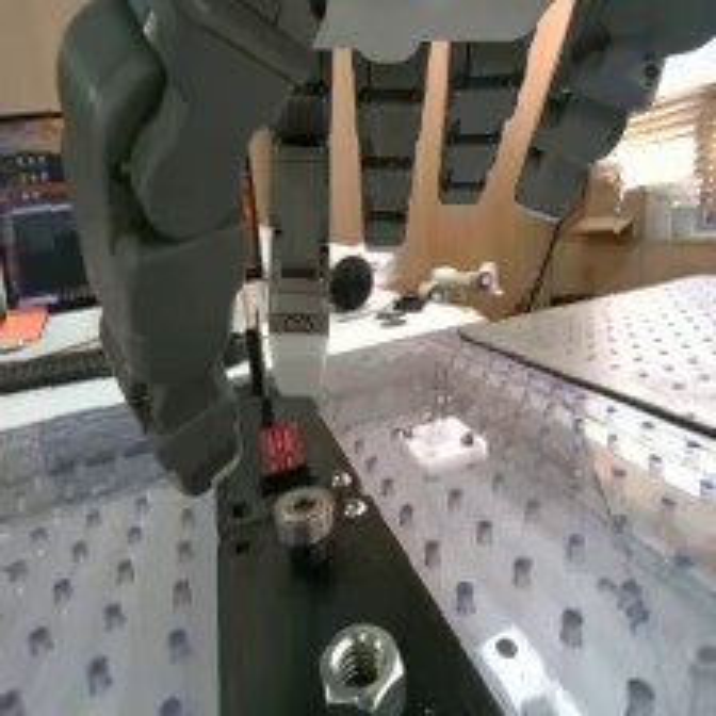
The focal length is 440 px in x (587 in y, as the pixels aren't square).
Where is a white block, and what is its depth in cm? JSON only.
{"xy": [445, 445], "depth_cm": 24.1}
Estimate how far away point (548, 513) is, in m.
0.191
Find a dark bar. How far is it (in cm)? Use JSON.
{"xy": [266, 640], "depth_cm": 13.7}
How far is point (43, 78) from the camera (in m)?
2.258
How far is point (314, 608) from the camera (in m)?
0.147
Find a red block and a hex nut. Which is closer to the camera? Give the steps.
Red block: pixel (282, 449), depth ≈ 22.3 cm
Hex nut: pixel (362, 669), depth ≈ 10.8 cm
Compare the depths: 10.8 < 22.3
Answer: hex nut
